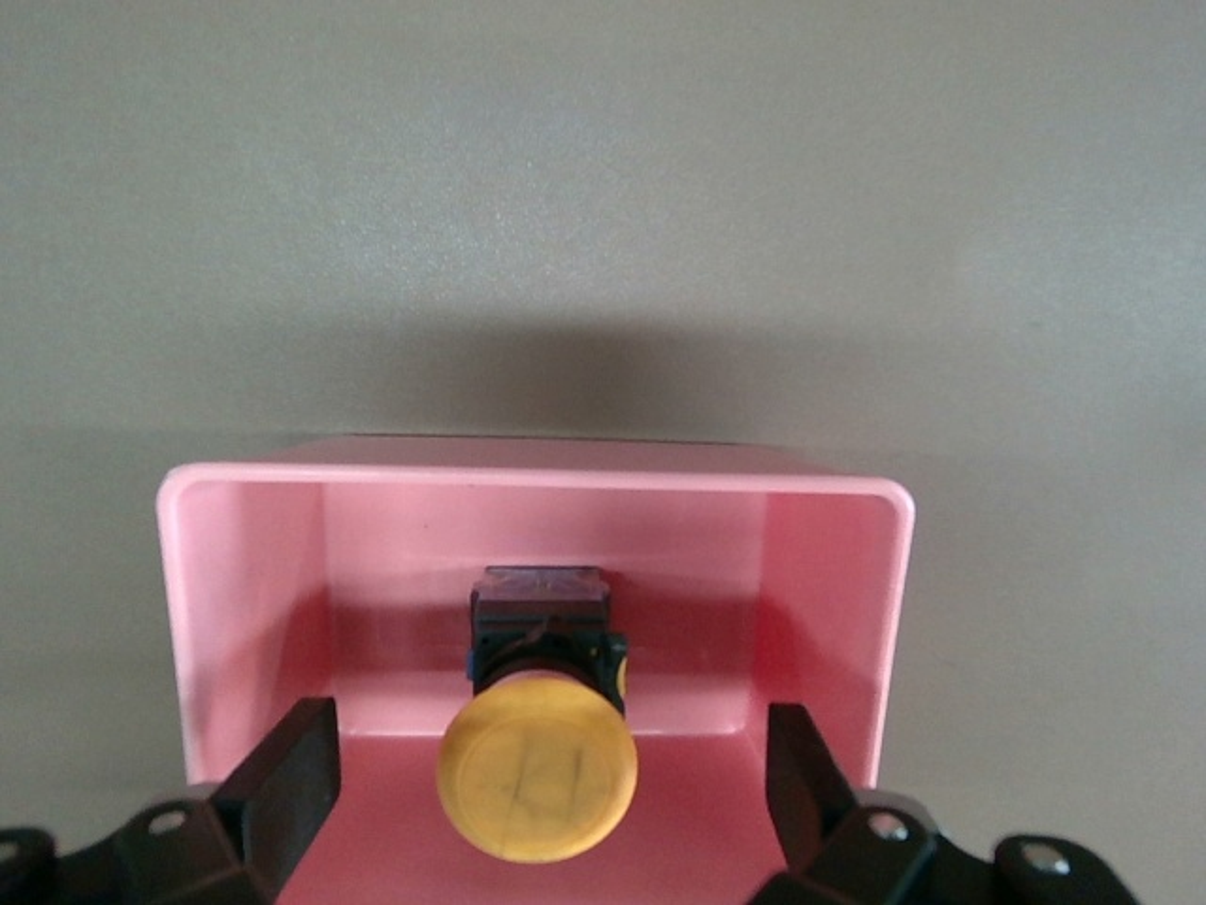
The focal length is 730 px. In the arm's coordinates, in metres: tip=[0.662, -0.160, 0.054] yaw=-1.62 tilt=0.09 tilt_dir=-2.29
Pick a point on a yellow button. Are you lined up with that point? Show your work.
Yellow button: pixel (537, 770)
Going straight down, the gripper lands at: (559, 721)
Offset right in the picture ~ -0.004 m
Offset up in the picture ~ 0.005 m (as if seen from straight overhead; perspective puts the point's pixel below the landing spot)
Picture right, in the arm's axes = (cos(yaw), sin(yaw)) = (cos(-1.62), sin(-1.62)) = (-0.049, -0.999)
Picture up, in the arm's axes = (-sin(yaw), cos(yaw)) = (0.999, -0.049)
Move = offset right * picture right + offset up * picture up = -0.004 * (-0.049, -0.999) + 0.005 * (0.999, -0.049) = (0.005, 0.004) m
New position = tip + move = (0.662, -0.160) + (0.005, 0.004) = (0.667, -0.156) m
Distance to move = sqrt(0.005**2 + 0.004**2) = 0.006 m
Lined up (within 0.02 m)? 0.006 < 0.02, so yes
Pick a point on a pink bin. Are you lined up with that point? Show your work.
Pink bin: pixel (526, 479)
Going straight down, the gripper lands at: (559, 721)
Offset right in the picture ~ -0.005 m
Offset up in the picture ~ 0.058 m
Picture right, in the arm's axes = (cos(yaw), sin(yaw)) = (cos(-1.62), sin(-1.62)) = (-0.049, -0.999)
Picture up, in the arm's axes = (-sin(yaw), cos(yaw)) = (0.999, -0.049)
Move = offset right * picture right + offset up * picture up = -0.005 * (-0.049, -0.999) + 0.058 * (0.999, -0.049) = (0.058, 0.002) m
New position = tip + move = (0.662, -0.160) + (0.058, 0.002) = (0.720, -0.158) m
Distance to move = sqrt(0.058**2 + 0.002**2) = 0.058 m
Lined up (within 0.02 m)? 0.058 >= 0.02, so no
